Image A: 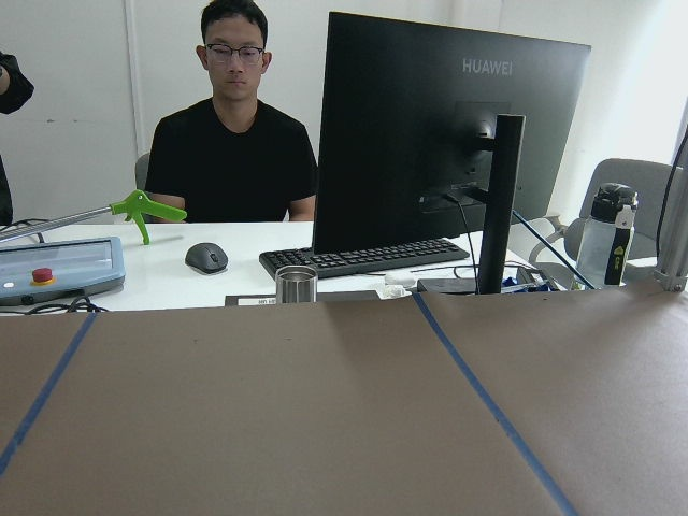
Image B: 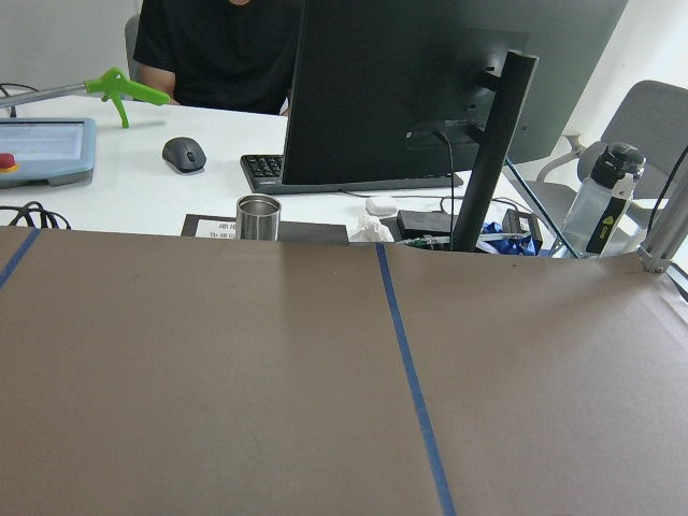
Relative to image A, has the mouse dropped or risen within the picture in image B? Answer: Risen.
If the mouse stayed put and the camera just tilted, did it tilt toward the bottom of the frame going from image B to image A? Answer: No.
